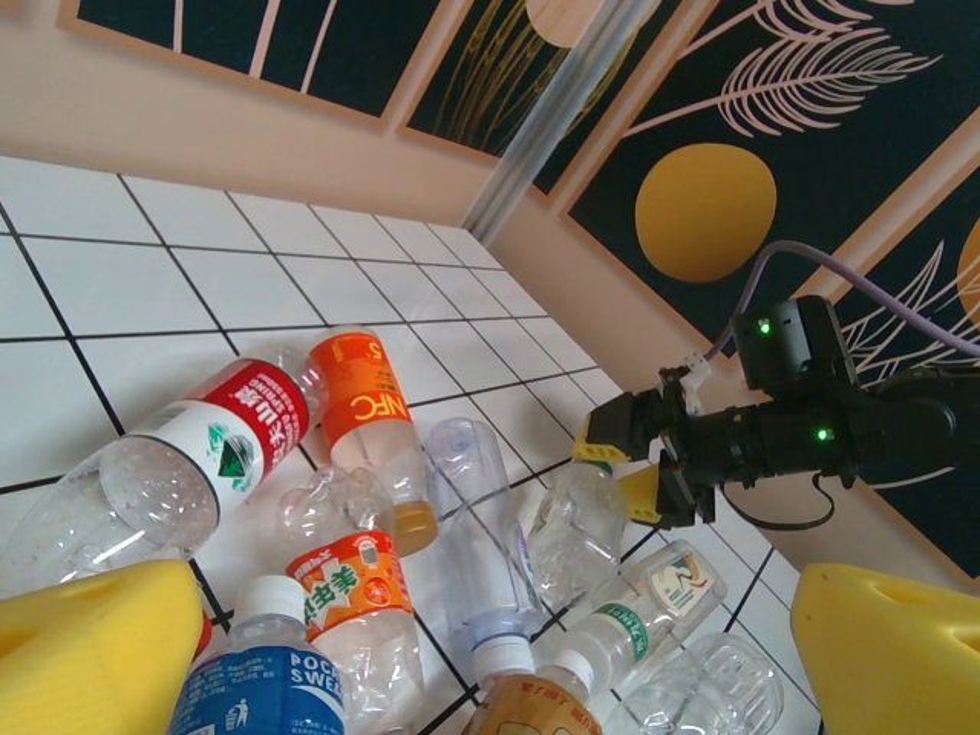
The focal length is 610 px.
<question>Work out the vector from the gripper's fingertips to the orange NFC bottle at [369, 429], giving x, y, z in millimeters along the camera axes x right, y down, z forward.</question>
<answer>(-75, 2, 286)</answer>
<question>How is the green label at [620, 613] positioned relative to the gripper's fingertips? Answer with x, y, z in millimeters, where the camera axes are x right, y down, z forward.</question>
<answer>(84, 121, 293)</answer>
